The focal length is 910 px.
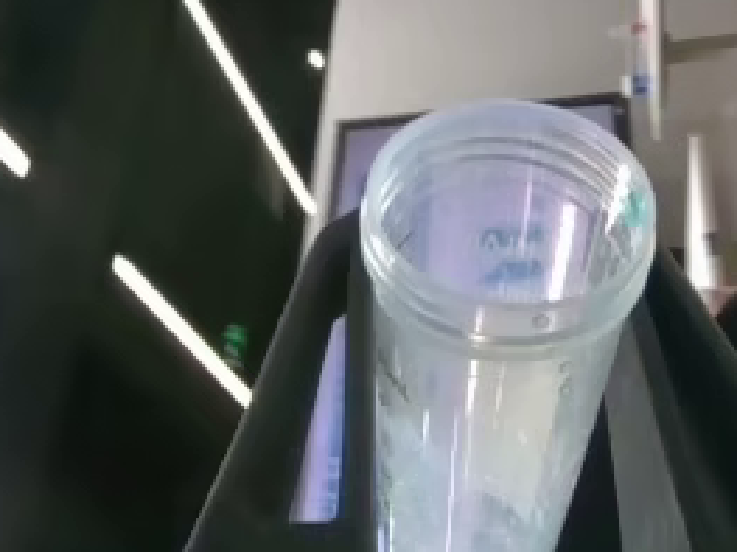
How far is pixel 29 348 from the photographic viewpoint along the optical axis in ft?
14.408

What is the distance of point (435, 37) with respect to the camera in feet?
13.227

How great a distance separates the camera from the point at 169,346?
521.5 cm

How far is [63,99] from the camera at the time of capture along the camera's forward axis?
453.7cm

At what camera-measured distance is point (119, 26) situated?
4840mm

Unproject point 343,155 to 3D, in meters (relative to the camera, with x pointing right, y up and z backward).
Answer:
(-0.094, 0.470, -3.553)

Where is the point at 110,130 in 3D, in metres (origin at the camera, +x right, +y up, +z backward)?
(-1.350, 0.765, -4.814)

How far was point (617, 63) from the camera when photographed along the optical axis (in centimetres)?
366.3

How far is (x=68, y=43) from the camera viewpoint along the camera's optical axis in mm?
4565

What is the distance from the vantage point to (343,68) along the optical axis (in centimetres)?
412.6

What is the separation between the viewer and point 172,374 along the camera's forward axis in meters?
5.252

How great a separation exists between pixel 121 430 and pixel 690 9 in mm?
3553

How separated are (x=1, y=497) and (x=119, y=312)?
3.611ft

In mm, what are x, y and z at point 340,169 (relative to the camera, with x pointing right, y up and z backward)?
(-104, 412, -3530)
